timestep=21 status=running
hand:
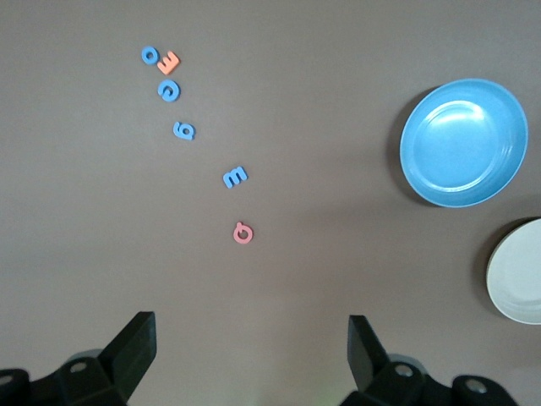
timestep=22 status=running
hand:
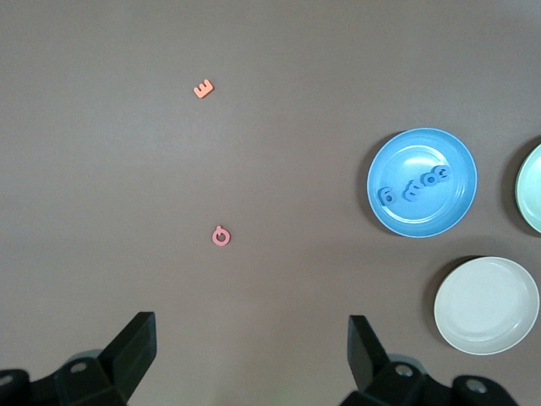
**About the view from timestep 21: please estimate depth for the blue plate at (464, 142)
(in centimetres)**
52.4 cm, roughly.

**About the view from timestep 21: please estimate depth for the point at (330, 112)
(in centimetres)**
The point at (330, 112) sits about 52.2 cm away.

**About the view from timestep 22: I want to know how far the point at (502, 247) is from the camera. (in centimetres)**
That's 62.3 cm.

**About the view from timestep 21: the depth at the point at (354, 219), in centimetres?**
Around 56.0 cm.

